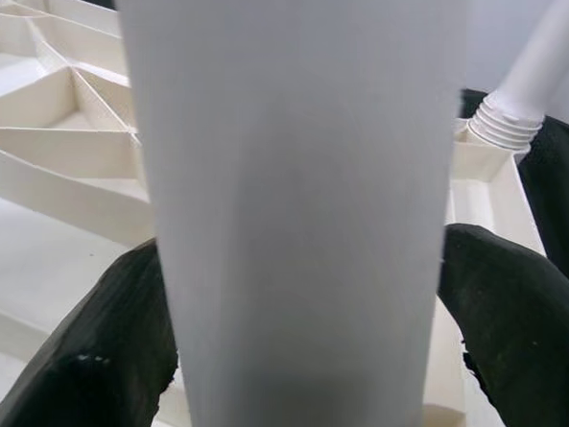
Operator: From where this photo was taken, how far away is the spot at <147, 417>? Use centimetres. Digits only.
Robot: 6.6
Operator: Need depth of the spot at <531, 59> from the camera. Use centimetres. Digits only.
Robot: 39.9
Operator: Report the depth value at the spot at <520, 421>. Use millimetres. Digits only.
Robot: 66
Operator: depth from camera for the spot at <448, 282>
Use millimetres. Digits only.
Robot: 86
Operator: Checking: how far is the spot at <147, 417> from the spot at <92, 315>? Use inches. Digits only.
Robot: 0.8
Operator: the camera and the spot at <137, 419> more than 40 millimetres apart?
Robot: yes
